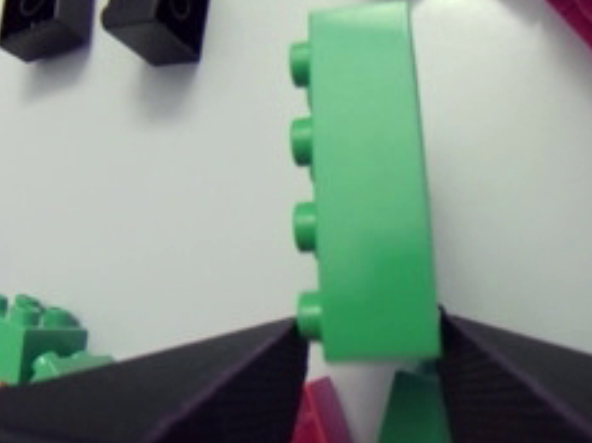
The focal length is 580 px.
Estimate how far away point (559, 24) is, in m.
0.161
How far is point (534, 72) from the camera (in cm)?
16.0
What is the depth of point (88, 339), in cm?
17.1
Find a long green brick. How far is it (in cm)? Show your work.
Position in the image: (365, 180)
Edge pixels: (348, 9), (372, 362)
Size in the image = √((372 - 348)² + (362 - 9)²) = 354 px
True size ≈ 6.9 cm
Depth = focal length × true size / size in the image = 580 × 6.9 / 354 = 11.3 cm
